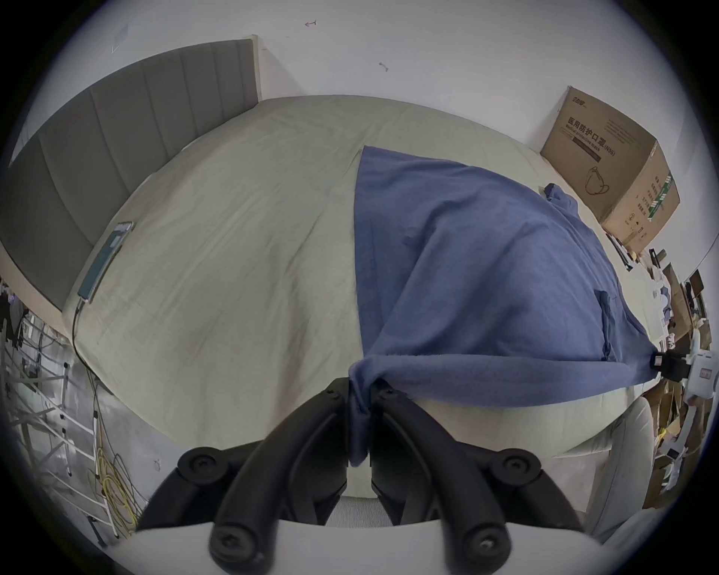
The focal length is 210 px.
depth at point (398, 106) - 62.1 cm.
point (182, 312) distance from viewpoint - 16.3 cm.
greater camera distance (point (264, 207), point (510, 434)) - Point (264, 207).
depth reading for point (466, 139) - 48.2 cm.
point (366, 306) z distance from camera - 18.5 cm.
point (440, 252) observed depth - 21.2 cm.
